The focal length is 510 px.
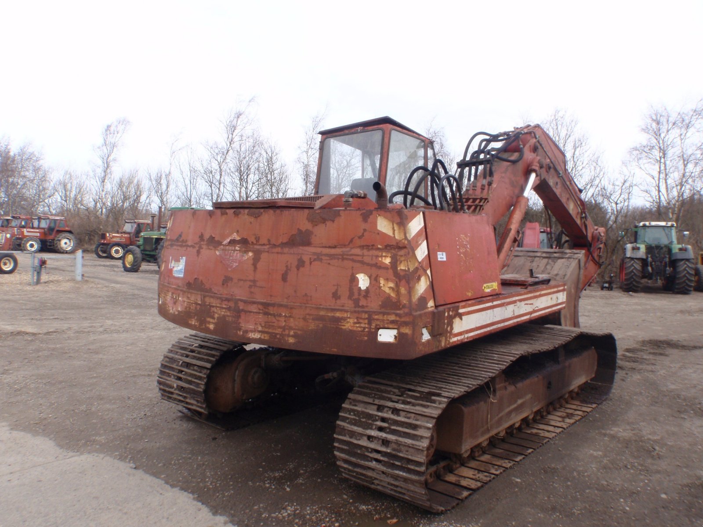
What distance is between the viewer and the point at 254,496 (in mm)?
3062

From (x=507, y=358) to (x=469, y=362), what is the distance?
0.92ft

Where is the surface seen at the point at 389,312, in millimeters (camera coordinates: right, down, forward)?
(204, 268, 2789)

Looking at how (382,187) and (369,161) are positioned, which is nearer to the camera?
(382,187)

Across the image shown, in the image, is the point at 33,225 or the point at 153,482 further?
the point at 33,225

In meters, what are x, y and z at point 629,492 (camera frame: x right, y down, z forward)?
(1.74, 1.43, 3.21)

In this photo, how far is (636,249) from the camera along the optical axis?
1638cm

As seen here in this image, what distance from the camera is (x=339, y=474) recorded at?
338 centimetres

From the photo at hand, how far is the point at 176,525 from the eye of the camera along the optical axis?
2.74m

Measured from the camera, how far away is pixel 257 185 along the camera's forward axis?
2070cm

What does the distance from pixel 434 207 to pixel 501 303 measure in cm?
85

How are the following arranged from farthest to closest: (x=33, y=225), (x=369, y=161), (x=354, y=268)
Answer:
1. (x=33, y=225)
2. (x=369, y=161)
3. (x=354, y=268)

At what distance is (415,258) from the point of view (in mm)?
2871

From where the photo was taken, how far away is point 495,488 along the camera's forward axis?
10.6ft

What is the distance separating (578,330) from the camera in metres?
4.91

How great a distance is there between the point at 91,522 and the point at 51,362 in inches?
154

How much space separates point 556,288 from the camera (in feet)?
15.6

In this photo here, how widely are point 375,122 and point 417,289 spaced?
1800mm

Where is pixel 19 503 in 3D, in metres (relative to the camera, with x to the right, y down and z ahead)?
(-1.89, 1.37, 2.93)

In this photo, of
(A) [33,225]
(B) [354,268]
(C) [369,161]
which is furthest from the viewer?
(A) [33,225]

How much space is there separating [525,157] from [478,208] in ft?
3.71

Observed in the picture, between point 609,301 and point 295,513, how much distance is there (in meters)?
13.3

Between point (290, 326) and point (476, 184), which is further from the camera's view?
point (476, 184)
